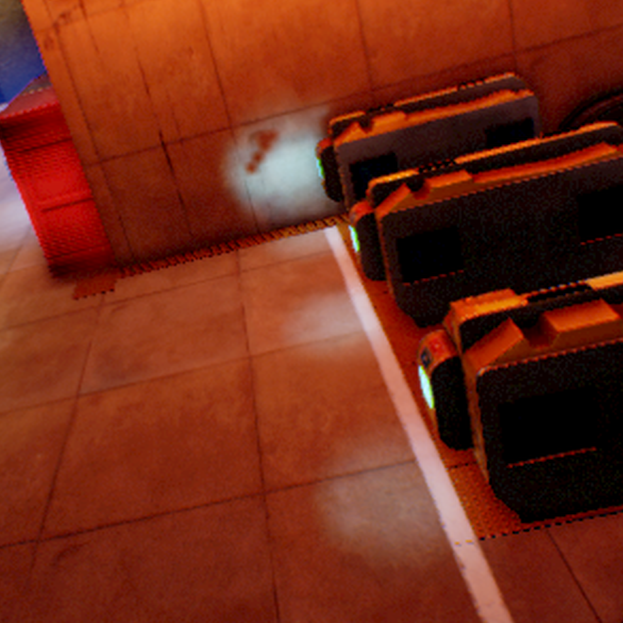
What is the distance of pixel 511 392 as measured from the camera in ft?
11.9

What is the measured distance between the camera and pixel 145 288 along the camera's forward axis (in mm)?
7205

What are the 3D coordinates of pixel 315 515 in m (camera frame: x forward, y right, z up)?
(4.35, -0.01, -1.19)

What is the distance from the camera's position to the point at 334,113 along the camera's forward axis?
23.5ft

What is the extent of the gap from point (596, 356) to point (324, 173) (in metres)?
4.02

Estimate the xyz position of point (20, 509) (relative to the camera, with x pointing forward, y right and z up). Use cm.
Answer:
(478, -207, -137)

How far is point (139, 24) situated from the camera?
20.8 ft

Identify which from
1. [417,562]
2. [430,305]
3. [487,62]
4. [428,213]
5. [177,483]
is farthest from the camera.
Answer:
[487,62]

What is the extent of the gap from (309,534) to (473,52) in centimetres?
515

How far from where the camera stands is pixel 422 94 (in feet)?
23.6

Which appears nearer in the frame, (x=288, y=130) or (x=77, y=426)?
(x=77, y=426)

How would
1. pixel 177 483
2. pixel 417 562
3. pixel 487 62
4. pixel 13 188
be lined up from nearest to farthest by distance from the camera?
1. pixel 417 562
2. pixel 177 483
3. pixel 487 62
4. pixel 13 188

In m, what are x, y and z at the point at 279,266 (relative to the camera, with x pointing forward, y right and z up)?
(7.03, -0.36, 0.49)

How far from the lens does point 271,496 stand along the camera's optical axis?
453 centimetres

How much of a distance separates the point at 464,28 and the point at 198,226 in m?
3.50

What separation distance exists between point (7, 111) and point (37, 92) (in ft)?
2.54

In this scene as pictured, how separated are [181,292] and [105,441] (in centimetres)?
212

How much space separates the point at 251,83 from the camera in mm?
6852

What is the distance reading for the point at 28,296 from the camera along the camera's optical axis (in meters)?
7.58

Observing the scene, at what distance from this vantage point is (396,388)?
519 centimetres

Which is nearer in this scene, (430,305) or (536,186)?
(536,186)

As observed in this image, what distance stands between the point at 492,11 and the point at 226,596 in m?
5.89

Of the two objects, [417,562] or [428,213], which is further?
[428,213]
